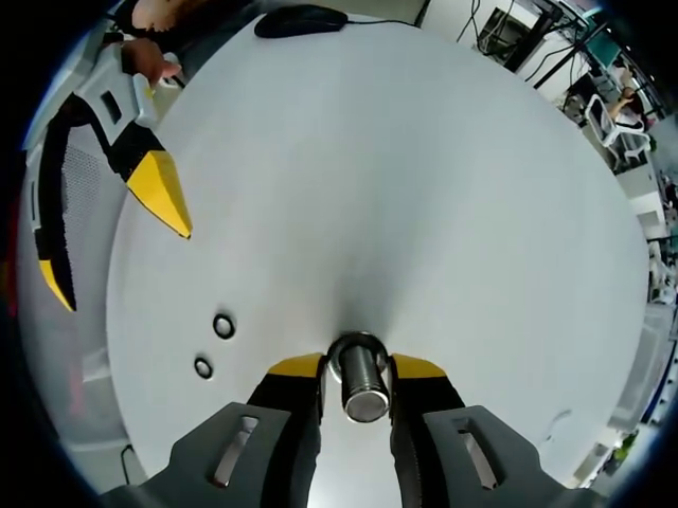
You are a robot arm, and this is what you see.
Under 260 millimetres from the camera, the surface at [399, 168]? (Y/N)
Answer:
Y
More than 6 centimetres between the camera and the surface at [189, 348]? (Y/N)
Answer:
Y
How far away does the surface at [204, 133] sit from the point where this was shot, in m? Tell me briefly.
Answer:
From the lens, the surface at [204, 133] is about 0.145 metres away.
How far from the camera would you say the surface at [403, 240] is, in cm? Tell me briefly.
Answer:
In camera coordinates, the surface at [403, 240] has a depth of 14.2 centimetres.
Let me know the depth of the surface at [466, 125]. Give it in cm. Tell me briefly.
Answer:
The surface at [466, 125] is at a depth of 15.1 centimetres.
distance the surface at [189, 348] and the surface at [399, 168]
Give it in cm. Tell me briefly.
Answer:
The real-world distance between the surface at [189, 348] and the surface at [399, 168] is approximately 20.6 centimetres.
